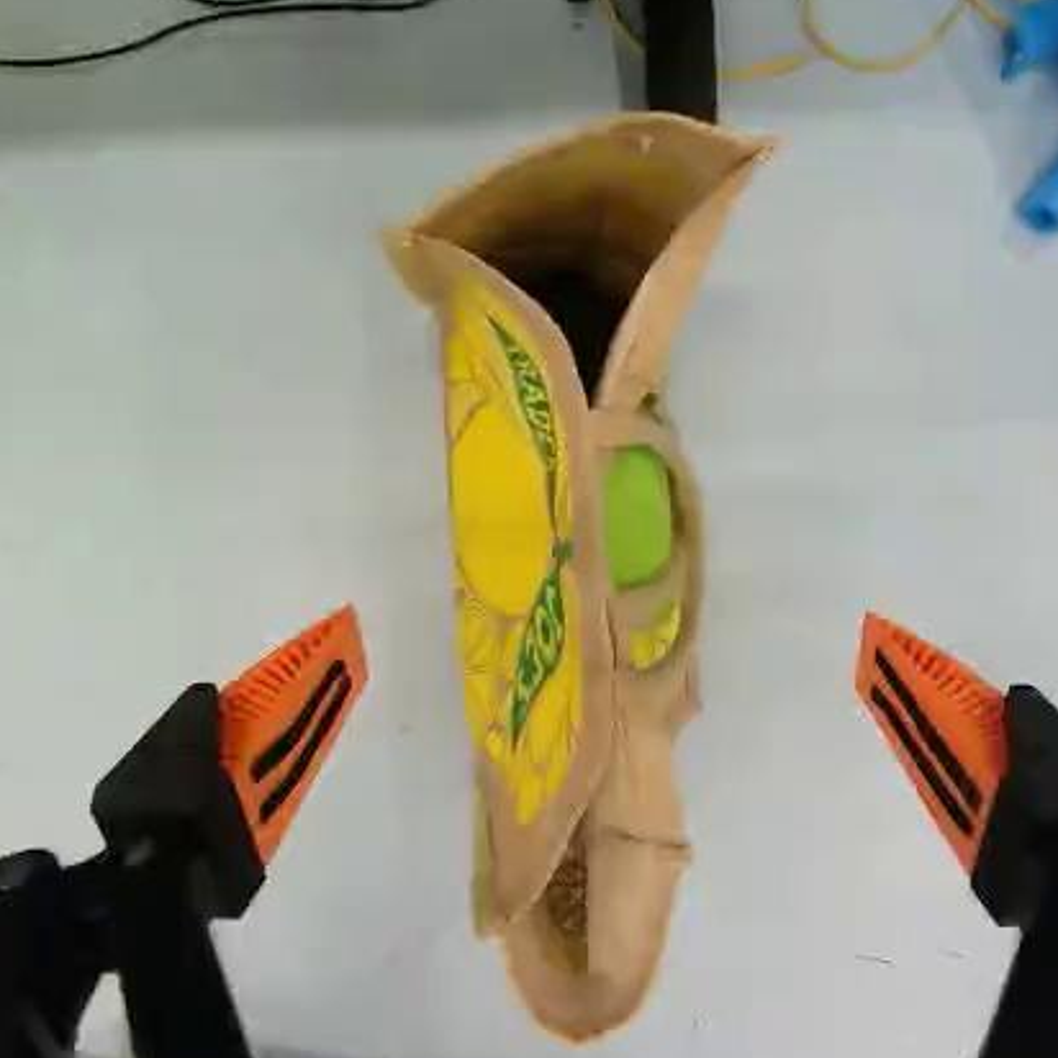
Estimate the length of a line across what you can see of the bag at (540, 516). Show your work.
True span ≈ 40.5 cm
Edge pixels: (494, 933), (584, 132)
Span in the image = sqrt((584 - 494)^2 + (933 - 132)^2) = 806 px
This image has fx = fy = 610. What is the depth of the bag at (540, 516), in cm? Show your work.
Depth = focal length * true span / span in the image = 610 * 40.5 / 806 = 30.7 cm
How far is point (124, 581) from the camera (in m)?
0.575
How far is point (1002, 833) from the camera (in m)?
0.113
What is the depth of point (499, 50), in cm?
62.7
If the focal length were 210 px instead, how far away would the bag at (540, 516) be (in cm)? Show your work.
Depth = focal length * true span / span in the image = 210 * 40.5 / 806 = 10.6 cm
